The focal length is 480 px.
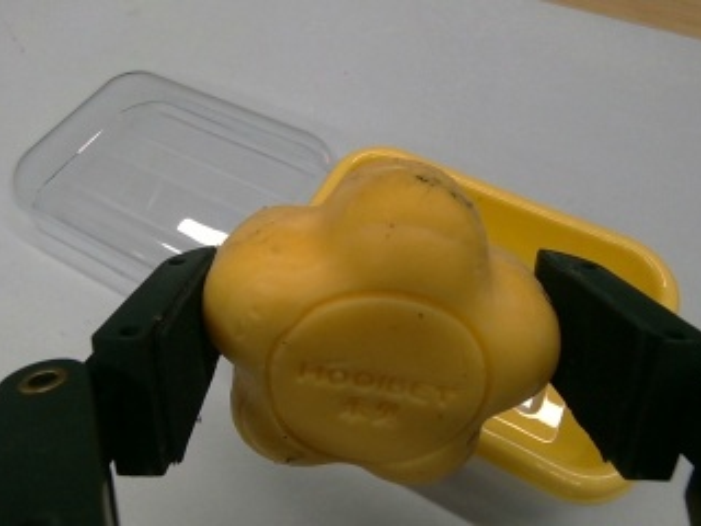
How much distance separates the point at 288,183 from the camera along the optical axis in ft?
0.746

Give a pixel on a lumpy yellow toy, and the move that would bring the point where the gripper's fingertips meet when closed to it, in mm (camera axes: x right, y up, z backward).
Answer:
(380, 338), offset (0, -3, 41)

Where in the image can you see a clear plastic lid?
(143,174)

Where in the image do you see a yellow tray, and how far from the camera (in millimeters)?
(627, 264), 171 millimeters

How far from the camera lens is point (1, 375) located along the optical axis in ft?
0.580

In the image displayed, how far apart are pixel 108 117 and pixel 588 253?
239 mm

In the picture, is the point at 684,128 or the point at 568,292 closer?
the point at 568,292

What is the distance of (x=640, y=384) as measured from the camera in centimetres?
7.2

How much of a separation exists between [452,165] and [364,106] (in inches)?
2.32

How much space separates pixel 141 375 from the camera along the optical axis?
0.067m

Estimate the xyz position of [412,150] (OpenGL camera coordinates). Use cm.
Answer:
(3.1, 5.7, -24.0)

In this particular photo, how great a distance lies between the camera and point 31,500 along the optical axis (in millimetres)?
47

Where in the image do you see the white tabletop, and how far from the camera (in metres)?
(529, 99), 0.260 metres

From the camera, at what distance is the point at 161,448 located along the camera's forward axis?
0.070m

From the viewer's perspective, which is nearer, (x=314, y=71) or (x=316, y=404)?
(x=316, y=404)

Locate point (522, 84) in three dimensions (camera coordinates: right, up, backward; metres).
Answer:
(0.095, 0.099, -0.267)

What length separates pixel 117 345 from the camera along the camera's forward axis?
0.066 m

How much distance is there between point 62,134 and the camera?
241mm

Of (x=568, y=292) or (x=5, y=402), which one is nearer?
(x=5, y=402)

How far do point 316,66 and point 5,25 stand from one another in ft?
0.656

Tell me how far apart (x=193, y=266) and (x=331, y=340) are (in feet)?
0.106
